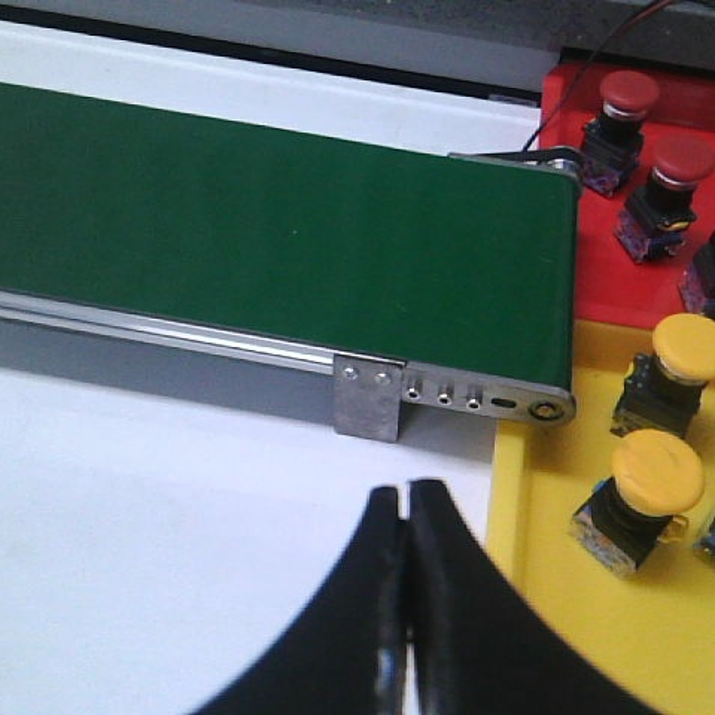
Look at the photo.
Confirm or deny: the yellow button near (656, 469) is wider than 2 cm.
yes

